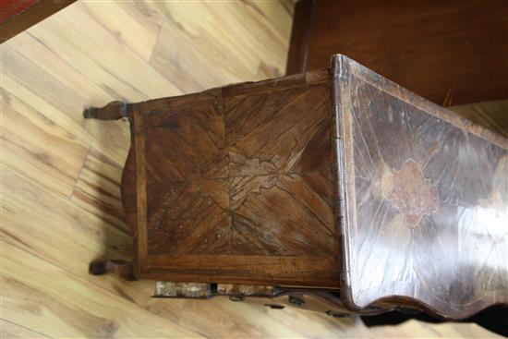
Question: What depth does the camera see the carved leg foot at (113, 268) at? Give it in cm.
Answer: 241.1

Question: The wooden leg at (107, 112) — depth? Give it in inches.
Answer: 96.2

